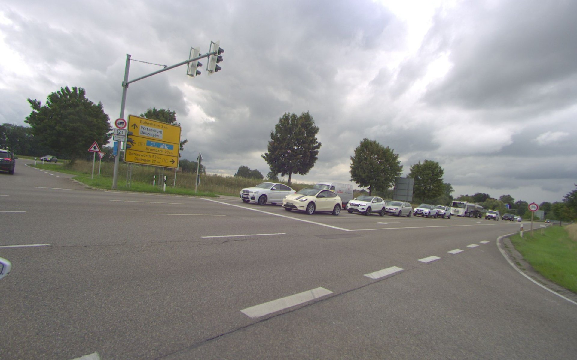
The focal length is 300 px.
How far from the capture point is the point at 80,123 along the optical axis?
40445 mm

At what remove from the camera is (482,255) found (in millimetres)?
10297

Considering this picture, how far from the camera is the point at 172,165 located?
20053 mm

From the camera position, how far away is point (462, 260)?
8798 millimetres

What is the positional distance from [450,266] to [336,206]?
11.9m

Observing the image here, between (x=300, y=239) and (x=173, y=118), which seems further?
(x=173, y=118)

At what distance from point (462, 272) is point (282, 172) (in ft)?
105

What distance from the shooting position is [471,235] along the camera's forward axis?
56.8ft

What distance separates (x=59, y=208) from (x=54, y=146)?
134 feet

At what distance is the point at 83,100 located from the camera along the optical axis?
40875 mm

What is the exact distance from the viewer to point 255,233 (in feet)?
28.1

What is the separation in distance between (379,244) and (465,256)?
2.80m

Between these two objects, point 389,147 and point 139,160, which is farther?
point 389,147

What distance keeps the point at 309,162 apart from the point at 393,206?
44.4 feet

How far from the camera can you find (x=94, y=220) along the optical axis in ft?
24.1

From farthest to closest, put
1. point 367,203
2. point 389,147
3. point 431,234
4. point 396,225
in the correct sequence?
1. point 389,147
2. point 367,203
3. point 396,225
4. point 431,234

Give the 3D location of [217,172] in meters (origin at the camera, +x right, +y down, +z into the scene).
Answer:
(-9.31, -1.92, 38.08)

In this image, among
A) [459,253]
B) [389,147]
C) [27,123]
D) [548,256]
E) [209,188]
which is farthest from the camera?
[389,147]

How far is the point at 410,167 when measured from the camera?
66.3 meters

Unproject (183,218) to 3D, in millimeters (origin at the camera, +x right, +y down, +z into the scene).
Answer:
(-3420, 959, 9550)

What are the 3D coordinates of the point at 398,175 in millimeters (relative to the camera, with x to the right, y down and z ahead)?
(18464, -2057, 50264)

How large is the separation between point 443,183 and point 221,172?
4700 cm

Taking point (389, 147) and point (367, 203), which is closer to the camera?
point (367, 203)
